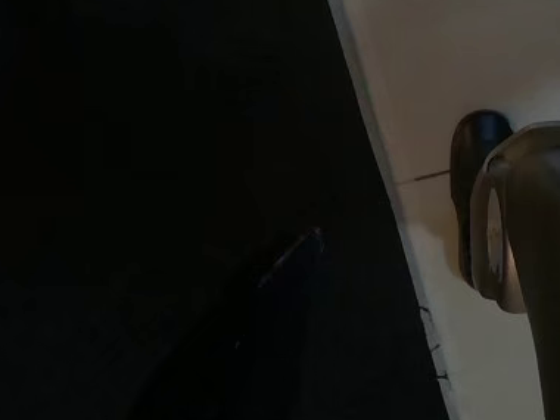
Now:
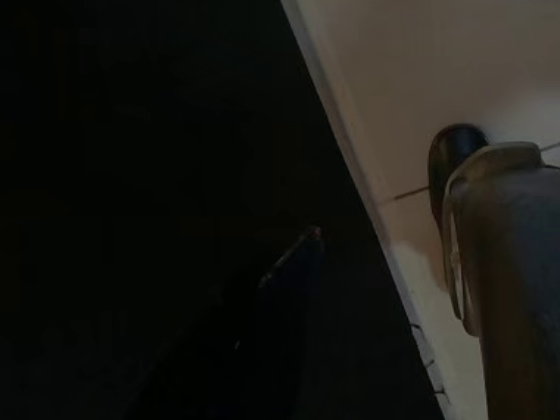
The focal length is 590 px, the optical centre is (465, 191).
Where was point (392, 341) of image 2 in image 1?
[400, 322]
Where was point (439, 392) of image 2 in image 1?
[442, 377]
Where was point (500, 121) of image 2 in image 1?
[525, 110]
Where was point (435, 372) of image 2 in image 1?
[439, 356]
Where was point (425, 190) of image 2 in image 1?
[446, 174]
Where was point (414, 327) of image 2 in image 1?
[423, 310]
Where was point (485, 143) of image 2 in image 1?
[510, 131]
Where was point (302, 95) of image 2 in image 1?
[332, 67]
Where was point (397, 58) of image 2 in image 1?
[429, 38]
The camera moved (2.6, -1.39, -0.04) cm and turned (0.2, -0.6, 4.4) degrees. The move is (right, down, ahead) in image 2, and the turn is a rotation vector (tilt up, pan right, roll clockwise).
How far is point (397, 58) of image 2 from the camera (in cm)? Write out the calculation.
Match in image 1: (429, 38)
Lens distortion: small
Corrected for the turn = (429, 38) rotated by (-0.2, 0.6, -4.4) degrees = (424, 43)
Parallax in x = 424 - 397 = 27 px
Pixels from centre = 424 - 465 = -41 px
Depth = (focal length * move right - pixels from centre * move ahead) / parallax = (590 * 2.6 - (-41) * (-0.04)) / 27 = (1534 - 1.64) / 27 = 1532.36 / 27 = 56.8 cm
